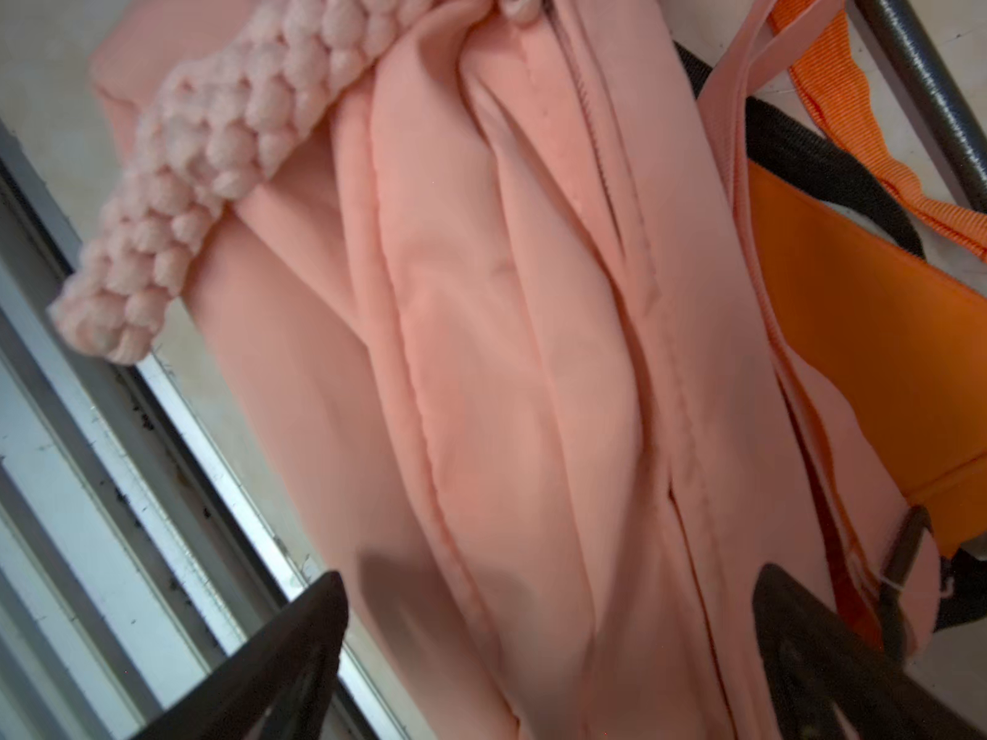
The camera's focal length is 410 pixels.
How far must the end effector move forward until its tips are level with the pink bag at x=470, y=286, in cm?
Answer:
roughly 2 cm
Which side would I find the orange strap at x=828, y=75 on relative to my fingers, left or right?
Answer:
right
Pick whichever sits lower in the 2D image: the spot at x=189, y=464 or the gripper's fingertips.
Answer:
the gripper's fingertips
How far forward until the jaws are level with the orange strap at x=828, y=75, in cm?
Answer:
roughly 15 cm
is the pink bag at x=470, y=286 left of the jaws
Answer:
yes
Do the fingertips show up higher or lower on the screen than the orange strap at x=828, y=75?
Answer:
lower
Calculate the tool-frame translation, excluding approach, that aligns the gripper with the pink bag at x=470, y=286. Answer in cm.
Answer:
left 2 cm, up 6 cm
